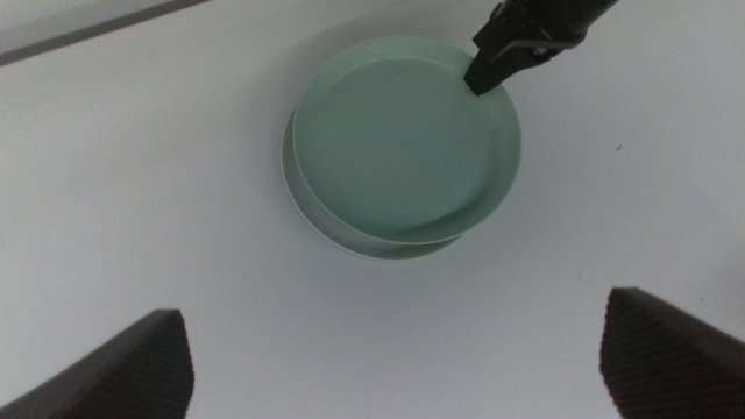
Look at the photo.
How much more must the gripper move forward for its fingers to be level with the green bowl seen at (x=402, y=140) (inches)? 14.8 in
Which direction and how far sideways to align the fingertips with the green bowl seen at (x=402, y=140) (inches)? Right by 1.0 in
